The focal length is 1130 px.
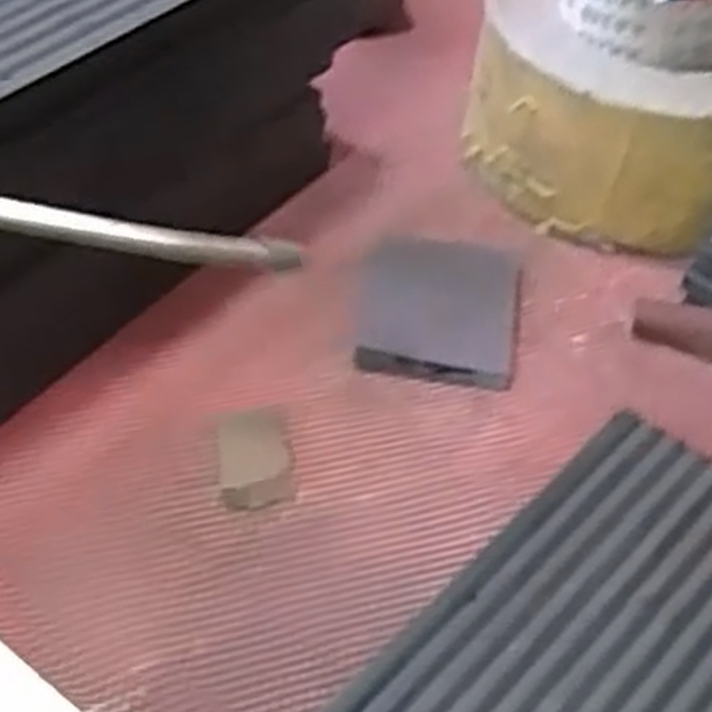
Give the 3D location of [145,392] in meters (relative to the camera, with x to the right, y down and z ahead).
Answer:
(-0.134, 0.023, 0.710)

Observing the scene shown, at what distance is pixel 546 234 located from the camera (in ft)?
2.736

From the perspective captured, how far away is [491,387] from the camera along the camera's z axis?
72.5 cm

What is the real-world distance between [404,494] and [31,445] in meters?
0.226

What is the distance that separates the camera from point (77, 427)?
26.75 inches

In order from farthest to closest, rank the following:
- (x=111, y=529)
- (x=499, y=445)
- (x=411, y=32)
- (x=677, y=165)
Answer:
(x=411, y=32), (x=677, y=165), (x=499, y=445), (x=111, y=529)

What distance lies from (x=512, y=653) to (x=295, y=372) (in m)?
0.232

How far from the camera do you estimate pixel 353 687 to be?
557mm

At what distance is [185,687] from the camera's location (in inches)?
21.97

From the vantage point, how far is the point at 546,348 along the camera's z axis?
2.471ft

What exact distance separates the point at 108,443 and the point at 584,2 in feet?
1.451

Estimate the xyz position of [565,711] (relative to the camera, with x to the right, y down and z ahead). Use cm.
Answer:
(10.2, 17.4, 55.7)

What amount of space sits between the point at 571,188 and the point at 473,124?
0.335 ft

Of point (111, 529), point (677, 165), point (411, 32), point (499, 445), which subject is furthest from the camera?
point (411, 32)

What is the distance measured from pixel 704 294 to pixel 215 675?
41.4 cm

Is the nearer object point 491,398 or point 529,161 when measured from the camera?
point 491,398

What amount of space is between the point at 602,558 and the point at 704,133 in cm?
30.1

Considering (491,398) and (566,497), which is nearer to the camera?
(566,497)

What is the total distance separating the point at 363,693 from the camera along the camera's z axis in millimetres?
554

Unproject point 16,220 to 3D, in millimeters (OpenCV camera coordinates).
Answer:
(-98, -39, 321)

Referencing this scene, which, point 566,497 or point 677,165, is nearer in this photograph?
point 566,497

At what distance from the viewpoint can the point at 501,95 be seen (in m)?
0.818

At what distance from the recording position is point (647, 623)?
23.45 inches
